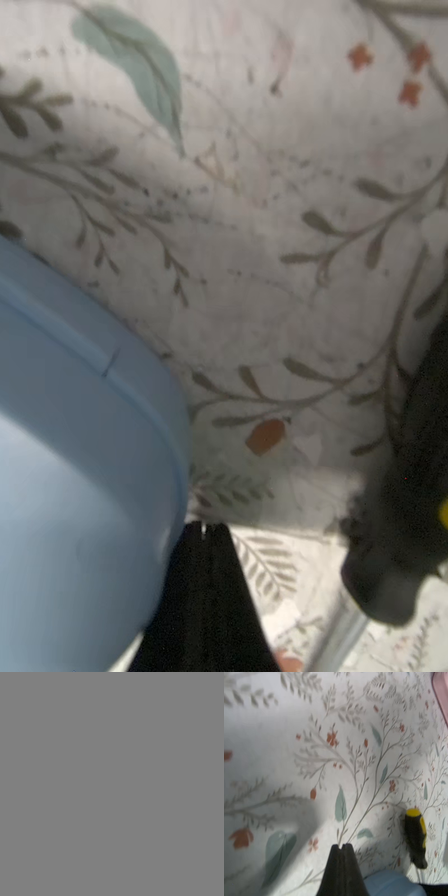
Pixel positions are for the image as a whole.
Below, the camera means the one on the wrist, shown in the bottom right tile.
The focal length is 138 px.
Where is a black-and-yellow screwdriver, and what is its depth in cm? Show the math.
Position in the image: (415, 837)
Edge pixels: (411, 808), (419, 869)
Size in pixels = sqrt((419 - 411)**2 + (869 - 808)**2) = 62 px
True size ~ 8.5 cm
Distance from the camera = focal length * true size / size in pixels = 138 * 8.5 / 62 = 18.9 cm
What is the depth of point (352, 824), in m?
0.136
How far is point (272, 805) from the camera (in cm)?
9.3
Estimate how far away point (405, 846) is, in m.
0.193
